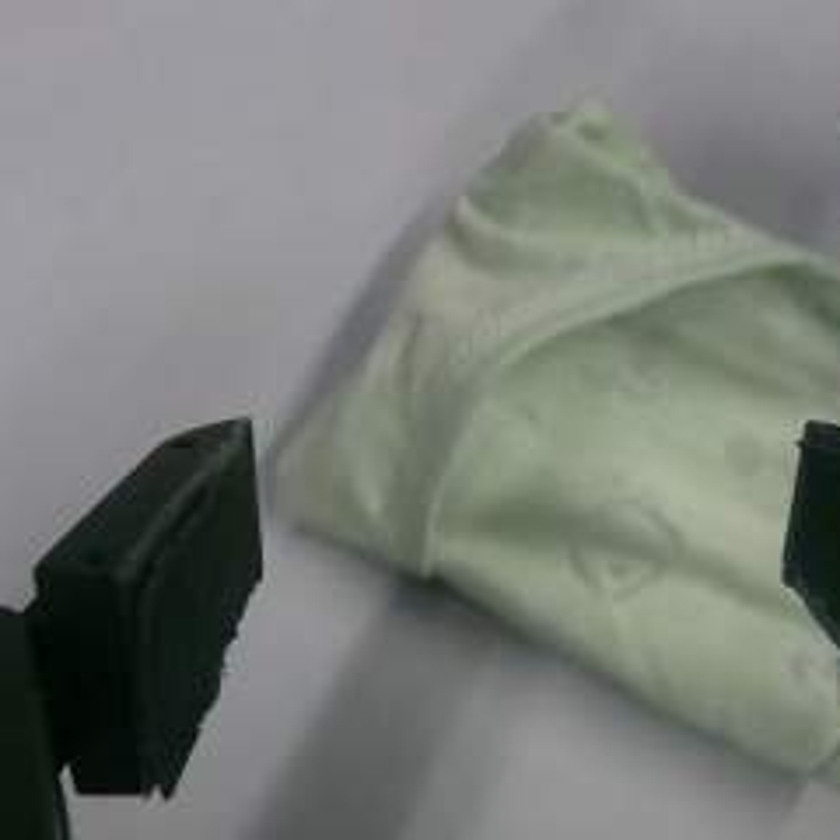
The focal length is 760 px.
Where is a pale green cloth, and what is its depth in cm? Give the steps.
Location: (547, 453)
Edge pixels: (567, 651), (777, 244)
Span in pixels = √((777 − 567)² + (651 − 244)²) = 458 px
True span ≈ 9.0 cm
Depth = focal length × true span ÷ span in pixels = 760 × 9.0 ÷ 458 = 14.9 cm
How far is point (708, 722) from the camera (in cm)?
15.2
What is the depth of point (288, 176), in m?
0.210
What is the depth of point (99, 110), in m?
0.210
